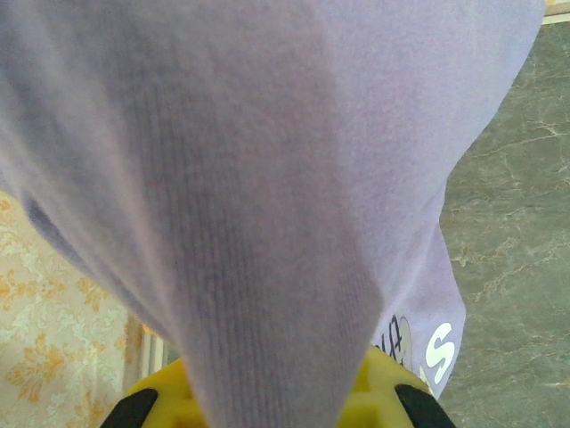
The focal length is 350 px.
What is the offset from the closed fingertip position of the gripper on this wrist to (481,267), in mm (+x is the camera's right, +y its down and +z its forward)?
(176, 11, 213)

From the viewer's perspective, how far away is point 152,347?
1.335 feet

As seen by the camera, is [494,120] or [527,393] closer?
[527,393]

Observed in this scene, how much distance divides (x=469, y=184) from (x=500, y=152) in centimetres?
3.8

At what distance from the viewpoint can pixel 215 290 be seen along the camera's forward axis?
0.051m

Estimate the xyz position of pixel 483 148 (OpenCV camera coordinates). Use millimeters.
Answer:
(185, -61, 318)

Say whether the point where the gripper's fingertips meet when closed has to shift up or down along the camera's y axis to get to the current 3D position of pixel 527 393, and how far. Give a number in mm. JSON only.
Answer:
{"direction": "down", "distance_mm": 112}

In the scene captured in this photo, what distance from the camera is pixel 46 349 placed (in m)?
0.321

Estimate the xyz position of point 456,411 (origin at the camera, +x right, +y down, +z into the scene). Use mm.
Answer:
(151, 169, 298)

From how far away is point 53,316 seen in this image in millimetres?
328

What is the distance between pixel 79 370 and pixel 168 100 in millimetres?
400

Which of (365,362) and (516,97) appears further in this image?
(516,97)

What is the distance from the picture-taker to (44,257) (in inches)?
12.55

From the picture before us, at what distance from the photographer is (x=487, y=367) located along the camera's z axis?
0.971 ft

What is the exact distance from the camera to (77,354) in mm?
352

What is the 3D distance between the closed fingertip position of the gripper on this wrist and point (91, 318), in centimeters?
35.0

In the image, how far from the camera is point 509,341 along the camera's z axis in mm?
294

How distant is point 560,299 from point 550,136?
0.456 feet

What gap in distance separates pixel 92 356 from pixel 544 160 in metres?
0.480

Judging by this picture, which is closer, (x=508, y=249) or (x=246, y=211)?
(x=246, y=211)

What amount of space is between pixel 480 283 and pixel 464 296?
0.71 inches

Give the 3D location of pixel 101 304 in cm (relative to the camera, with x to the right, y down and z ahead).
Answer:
(-19.7, 9.9, 38.4)

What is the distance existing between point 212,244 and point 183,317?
0.46 inches

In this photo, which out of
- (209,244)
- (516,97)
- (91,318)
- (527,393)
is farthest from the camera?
(91,318)

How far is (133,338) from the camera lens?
0.432 meters

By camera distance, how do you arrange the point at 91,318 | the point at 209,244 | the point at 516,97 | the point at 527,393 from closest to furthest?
the point at 209,244 < the point at 527,393 < the point at 516,97 < the point at 91,318

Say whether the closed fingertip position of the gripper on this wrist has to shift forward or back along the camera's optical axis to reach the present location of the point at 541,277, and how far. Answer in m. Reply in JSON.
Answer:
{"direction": "forward", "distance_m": 0.199}
